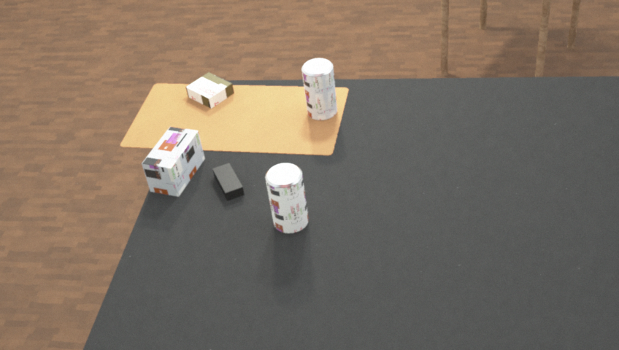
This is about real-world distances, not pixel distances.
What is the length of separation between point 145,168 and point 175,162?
63 millimetres

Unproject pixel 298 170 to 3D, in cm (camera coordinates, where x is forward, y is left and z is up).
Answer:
(141.8, 1.9, 0.8)

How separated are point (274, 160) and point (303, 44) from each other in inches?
74.00

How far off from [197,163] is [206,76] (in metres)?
0.294

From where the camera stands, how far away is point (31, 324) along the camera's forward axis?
2392 millimetres

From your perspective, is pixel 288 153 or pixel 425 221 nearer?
pixel 425 221

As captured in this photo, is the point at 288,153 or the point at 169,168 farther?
the point at 288,153

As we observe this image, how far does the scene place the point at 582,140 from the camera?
1.589m

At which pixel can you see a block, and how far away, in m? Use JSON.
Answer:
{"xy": [228, 181], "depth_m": 1.568}

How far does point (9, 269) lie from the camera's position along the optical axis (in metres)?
2.581

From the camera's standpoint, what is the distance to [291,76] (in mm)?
3262

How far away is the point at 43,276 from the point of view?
254.0 centimetres

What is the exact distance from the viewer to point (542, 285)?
1321 millimetres

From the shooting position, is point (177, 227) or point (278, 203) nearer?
point (278, 203)

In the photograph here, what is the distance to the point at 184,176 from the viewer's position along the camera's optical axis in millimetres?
1591

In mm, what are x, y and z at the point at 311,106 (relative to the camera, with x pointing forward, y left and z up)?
(1701, -4, 148)

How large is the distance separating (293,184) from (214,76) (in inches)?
21.61

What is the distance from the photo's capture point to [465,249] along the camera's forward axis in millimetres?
1400
